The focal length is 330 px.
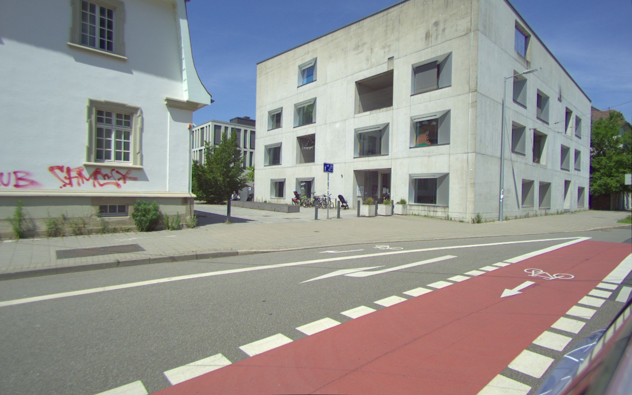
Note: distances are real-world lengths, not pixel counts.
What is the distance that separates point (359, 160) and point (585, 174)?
90.9ft

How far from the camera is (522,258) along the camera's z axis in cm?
797

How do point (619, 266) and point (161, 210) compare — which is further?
point (161, 210)

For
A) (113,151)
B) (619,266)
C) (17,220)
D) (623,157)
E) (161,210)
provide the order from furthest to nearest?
1. (623,157)
2. (161,210)
3. (113,151)
4. (17,220)
5. (619,266)

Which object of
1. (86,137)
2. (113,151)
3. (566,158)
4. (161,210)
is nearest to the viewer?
(86,137)

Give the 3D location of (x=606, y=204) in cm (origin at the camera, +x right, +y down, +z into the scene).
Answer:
(3612, 125, 4007)

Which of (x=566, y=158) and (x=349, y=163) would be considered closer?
(x=349, y=163)

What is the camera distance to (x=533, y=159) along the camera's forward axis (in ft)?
90.3

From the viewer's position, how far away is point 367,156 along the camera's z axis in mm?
23863

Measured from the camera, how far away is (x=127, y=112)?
1043cm

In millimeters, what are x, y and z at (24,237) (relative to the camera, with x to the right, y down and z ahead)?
(-7600, 1110, 8650)

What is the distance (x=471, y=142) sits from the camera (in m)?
18.2

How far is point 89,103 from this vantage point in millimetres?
9678

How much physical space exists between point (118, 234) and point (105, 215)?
102cm

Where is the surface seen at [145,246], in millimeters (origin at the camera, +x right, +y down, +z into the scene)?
(-4205, 1288, 8260)

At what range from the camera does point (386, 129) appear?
74.8 feet

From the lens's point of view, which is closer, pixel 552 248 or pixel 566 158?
pixel 552 248

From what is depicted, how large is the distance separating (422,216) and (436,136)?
7827 millimetres

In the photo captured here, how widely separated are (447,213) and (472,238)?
714 cm

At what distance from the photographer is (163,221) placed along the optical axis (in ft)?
35.9

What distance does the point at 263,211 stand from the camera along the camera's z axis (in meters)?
21.8

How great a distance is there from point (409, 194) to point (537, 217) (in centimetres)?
977

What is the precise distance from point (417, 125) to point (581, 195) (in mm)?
24873
